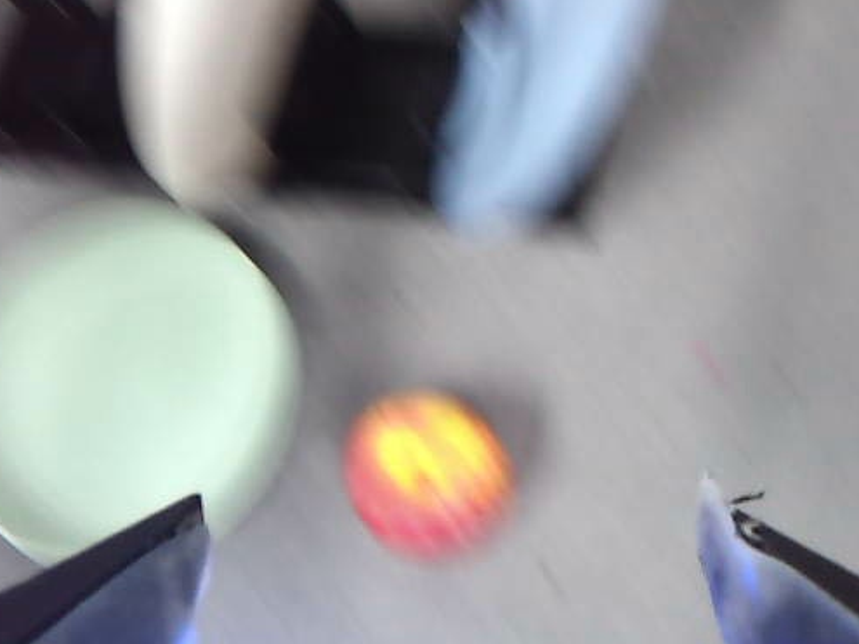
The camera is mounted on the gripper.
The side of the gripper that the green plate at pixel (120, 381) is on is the left.
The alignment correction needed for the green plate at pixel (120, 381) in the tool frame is 7.7 inches to the left and 3.9 inches down.
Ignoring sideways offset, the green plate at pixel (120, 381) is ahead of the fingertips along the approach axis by 11.9 inches.
